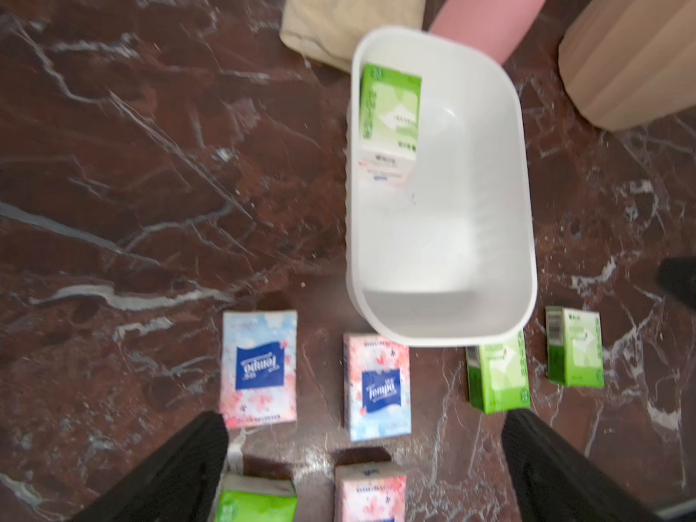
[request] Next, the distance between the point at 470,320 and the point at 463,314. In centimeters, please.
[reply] 1.2 cm
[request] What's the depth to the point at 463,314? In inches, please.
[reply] 11.1 in
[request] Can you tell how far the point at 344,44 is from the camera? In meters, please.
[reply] 0.292 m
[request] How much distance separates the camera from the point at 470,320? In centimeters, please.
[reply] 27.1 cm
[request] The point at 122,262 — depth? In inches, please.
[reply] 8.9 in
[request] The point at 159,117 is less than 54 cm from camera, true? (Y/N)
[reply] Y
